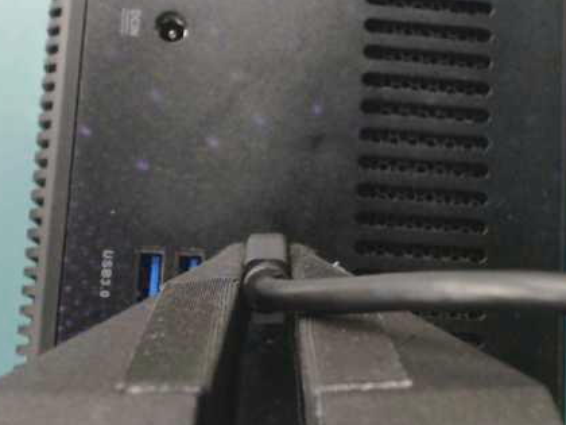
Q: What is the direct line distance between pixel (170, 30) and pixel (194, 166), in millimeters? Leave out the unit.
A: 29
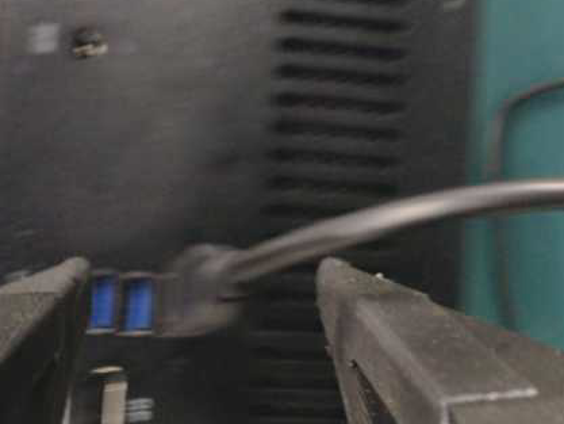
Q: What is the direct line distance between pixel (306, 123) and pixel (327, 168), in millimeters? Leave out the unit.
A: 11
